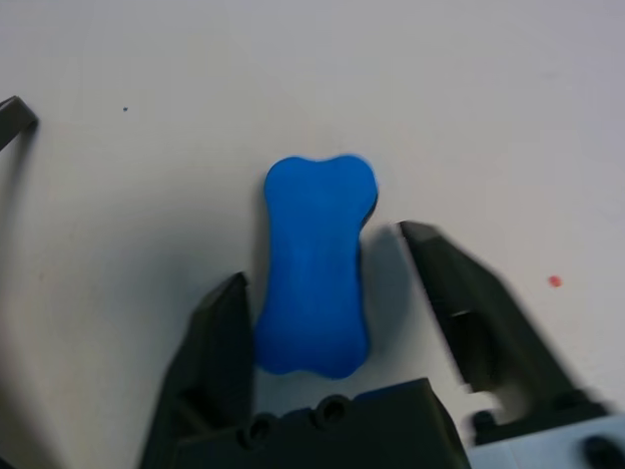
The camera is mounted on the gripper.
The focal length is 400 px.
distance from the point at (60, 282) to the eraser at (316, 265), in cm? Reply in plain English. Straight-line distance, the point at (60, 282) to the eraser at (316, 265): 10.1 centimeters.
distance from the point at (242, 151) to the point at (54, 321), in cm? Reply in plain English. Straight-line distance, the point at (242, 151) to the point at (54, 321): 9.7 centimeters.
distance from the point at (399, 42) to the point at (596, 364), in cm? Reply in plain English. Straight-line distance, the point at (399, 42) to the point at (596, 364): 14.1 centimeters.
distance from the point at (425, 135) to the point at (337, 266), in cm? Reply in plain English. Straight-line distance, the point at (425, 135) to the point at (337, 266): 6.5 centimeters.
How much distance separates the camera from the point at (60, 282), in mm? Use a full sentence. Looking through the camera, the point at (60, 282) is about 150 millimeters away.
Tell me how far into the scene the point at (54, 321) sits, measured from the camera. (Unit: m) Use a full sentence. The z-distance from the camera to the point at (54, 321) is 0.149 meters.
